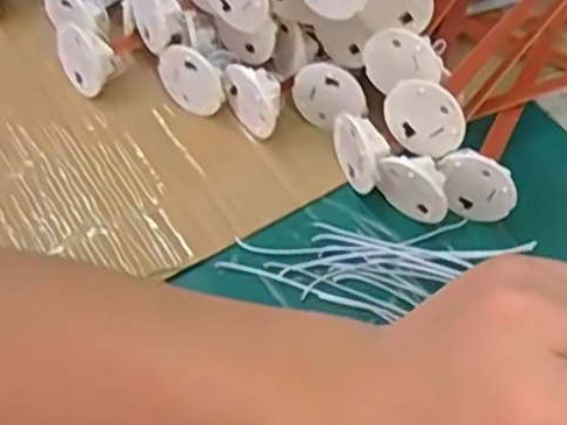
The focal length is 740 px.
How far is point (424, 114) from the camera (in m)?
0.333
